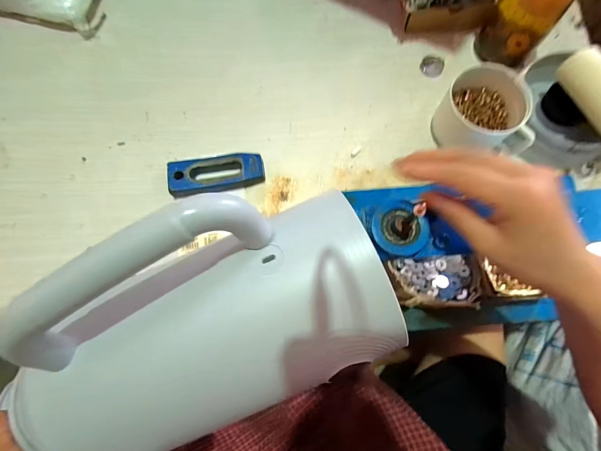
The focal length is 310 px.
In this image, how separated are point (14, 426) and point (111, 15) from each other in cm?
64.2

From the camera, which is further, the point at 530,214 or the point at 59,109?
the point at 59,109

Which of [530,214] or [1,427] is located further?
[1,427]

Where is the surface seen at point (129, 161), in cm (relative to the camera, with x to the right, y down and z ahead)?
(-27.0, -10.1, 49.4)

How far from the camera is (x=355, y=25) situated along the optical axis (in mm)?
561

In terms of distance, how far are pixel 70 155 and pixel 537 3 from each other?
2.398 feet

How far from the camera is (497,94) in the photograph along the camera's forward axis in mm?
465

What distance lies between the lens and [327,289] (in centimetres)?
21.7

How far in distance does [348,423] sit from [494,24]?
0.681m

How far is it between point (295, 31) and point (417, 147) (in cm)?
30.9

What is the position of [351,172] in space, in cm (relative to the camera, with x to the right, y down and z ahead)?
(7.9, -8.2, 48.7)

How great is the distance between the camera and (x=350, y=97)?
0.525 meters

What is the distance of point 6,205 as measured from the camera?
0.488m

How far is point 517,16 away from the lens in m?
0.469

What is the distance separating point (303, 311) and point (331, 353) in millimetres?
46

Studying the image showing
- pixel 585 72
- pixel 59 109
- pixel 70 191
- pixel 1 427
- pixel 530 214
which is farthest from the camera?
pixel 59 109

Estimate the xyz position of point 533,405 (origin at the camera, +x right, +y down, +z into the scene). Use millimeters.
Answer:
(397, 307, 533)

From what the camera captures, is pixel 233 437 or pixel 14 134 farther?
pixel 14 134

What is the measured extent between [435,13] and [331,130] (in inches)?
10.39

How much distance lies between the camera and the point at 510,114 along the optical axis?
461mm

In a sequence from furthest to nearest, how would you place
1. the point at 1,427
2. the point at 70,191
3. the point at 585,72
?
the point at 70,191 > the point at 585,72 > the point at 1,427

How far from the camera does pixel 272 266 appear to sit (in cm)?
22.9

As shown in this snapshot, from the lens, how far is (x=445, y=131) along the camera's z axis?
47.2 cm
